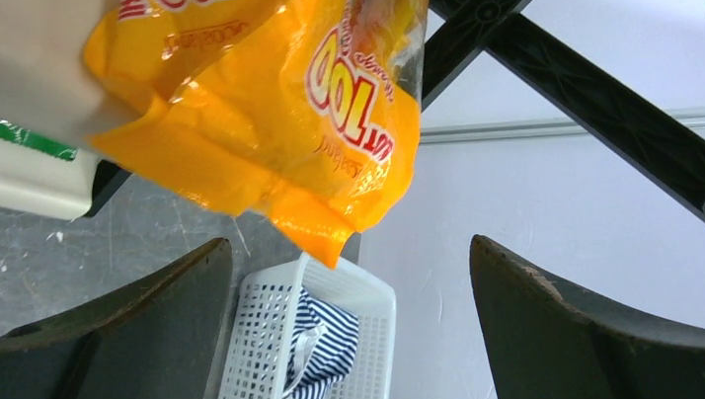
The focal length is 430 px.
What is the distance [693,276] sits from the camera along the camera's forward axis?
2.171 feet

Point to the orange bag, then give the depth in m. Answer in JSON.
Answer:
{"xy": [265, 84], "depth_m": 0.119}

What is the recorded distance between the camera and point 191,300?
4.41 inches

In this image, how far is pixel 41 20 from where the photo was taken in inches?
4.17

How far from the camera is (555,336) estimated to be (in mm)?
86

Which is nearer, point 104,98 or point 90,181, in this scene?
point 104,98

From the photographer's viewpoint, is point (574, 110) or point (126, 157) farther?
point (574, 110)

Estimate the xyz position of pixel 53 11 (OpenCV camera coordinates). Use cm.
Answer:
(-7.7, -4.9, 10.9)

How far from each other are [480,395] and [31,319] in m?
0.66

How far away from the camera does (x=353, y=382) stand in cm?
71.1

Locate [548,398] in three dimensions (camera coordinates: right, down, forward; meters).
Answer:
(0.042, 0.042, 0.090)

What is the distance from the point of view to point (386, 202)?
0.18m

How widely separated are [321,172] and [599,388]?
10.2 centimetres

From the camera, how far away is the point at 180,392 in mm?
106

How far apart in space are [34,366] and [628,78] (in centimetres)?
79.1

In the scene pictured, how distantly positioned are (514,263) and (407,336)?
74.1cm

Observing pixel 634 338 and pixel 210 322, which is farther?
pixel 210 322

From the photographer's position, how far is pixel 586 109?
0.708 feet
